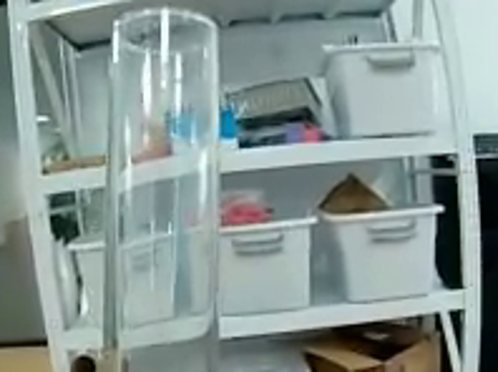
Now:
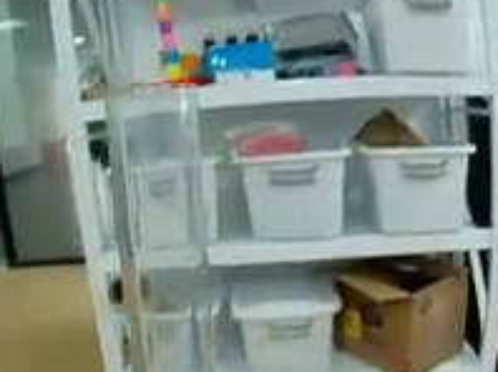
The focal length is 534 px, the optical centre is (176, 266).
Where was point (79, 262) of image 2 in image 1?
[41, 344]
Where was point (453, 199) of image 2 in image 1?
[422, 262]
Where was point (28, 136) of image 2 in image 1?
out of view
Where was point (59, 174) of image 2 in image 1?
[21, 254]
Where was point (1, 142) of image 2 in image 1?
out of view
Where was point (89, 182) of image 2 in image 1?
[51, 260]
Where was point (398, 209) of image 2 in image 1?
[366, 276]
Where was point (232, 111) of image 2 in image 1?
hidden
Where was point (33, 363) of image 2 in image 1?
out of view
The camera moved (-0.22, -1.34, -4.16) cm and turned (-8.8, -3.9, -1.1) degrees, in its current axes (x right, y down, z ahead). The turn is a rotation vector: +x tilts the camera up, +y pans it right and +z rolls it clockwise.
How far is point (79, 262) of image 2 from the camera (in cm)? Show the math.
In image 1: (41, 344)
Lens distortion: small
Without the rotation = (41, 344) rotated by (8.8, 3.9, 1.1) degrees = (80, 259)
Parallax in y = 259 - 262 = -3 px, too small to triangulate
Depth: about 347.5 cm
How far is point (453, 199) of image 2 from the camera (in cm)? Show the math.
In image 1: (422, 262)
Lens distortion: too large to triangulate
Depth: about 123.2 cm
